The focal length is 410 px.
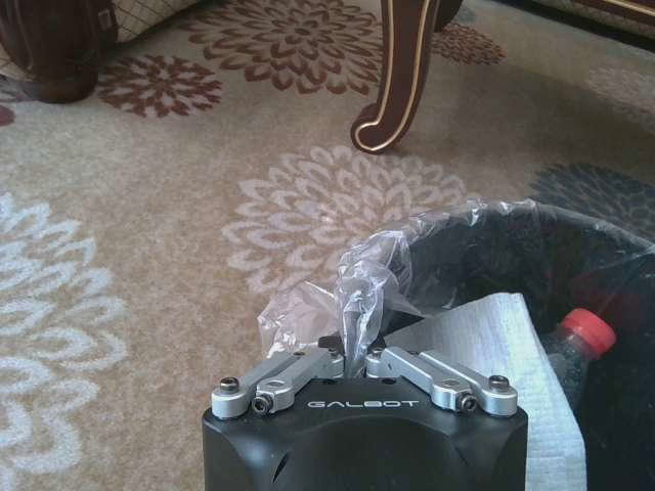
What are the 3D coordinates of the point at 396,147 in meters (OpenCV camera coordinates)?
(0.120, -0.184, 0.714)

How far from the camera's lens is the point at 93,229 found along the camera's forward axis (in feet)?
1.601

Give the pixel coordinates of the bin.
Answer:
(480, 257)

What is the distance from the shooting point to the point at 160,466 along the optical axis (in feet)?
1.135

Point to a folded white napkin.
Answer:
(496, 339)

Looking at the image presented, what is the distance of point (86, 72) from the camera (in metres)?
0.625

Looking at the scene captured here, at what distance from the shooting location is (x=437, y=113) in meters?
0.819

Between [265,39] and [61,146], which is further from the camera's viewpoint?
[265,39]

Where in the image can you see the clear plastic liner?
[367, 270]

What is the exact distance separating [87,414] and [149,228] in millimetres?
228

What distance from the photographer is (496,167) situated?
2.397ft

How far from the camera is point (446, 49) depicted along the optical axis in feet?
3.423

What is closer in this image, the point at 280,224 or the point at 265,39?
the point at 280,224

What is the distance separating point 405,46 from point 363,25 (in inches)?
22.74

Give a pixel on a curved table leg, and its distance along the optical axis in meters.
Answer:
(402,83), 0.595 meters

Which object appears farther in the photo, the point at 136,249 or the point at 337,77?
the point at 337,77

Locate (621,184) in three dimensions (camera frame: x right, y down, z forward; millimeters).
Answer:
(568, -130, 773)

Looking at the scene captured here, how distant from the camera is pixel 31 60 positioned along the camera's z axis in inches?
21.53

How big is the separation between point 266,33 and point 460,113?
1.545 ft

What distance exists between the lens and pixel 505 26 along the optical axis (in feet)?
4.094

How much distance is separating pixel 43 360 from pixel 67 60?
0.445 metres
